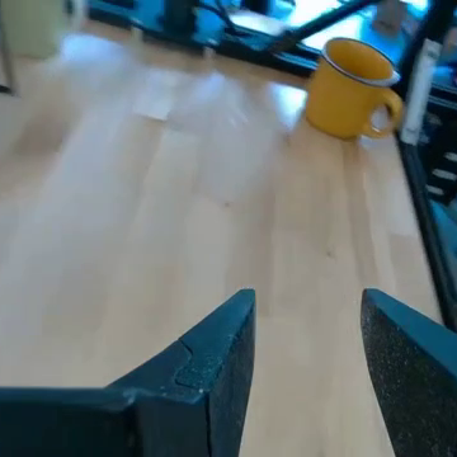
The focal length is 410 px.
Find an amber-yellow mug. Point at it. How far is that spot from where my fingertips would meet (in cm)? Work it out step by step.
Where the fingertips would meet: at (307, 304), depth ≈ 11.0 cm
Amber-yellow mug: at (339, 97), depth ≈ 54.5 cm
Forward = object depth - fingertip depth = 54.5 - 11.0 = 43.5 cm
Right of the fingertips ≈ 8.4 cm
Down from the fingertips ≈ -19.9 cm
Straight-line distance = √(forward² + right² + down²) = √(43.5² + 8.4² + (-19.9)²) = 48.6 cm
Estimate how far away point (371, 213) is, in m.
0.514
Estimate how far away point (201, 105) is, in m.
0.552
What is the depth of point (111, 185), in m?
0.428
